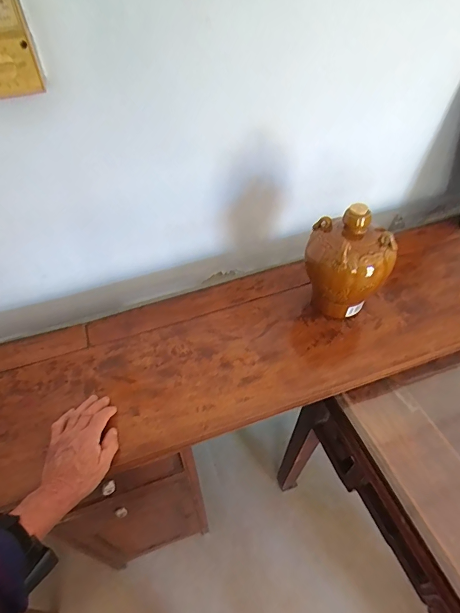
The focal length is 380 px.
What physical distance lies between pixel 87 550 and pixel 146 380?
583mm

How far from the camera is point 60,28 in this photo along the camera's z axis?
545 millimetres

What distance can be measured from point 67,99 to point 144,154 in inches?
7.16

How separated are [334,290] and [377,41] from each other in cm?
48.6

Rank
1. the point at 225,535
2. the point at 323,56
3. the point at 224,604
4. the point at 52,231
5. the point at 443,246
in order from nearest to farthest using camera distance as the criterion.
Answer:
the point at 323,56
the point at 52,231
the point at 443,246
the point at 224,604
the point at 225,535

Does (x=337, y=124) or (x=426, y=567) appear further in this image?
(x=337, y=124)

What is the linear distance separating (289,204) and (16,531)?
80.9 centimetres

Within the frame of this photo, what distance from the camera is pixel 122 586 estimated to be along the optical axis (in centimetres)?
118.6

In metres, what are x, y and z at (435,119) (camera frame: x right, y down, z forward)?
(0.453, -0.413, 0.890)

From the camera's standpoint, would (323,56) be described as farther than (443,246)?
No

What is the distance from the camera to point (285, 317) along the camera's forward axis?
76.0 centimetres

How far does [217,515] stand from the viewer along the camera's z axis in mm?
1308

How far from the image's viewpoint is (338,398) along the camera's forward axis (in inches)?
27.78

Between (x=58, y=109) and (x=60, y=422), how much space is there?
0.518m

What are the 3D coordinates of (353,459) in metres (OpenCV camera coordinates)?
(0.246, 0.308, 0.765)

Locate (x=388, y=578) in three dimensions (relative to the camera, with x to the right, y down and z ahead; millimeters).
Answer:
(499, 865, 1204)

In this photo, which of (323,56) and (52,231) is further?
(52,231)

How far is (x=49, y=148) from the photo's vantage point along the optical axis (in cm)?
67.2

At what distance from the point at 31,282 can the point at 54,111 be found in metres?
0.402

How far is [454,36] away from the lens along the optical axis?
781 mm

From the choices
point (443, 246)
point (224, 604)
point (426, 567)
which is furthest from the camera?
point (224, 604)

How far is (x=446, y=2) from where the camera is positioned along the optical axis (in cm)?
74.0

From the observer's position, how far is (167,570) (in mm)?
1206
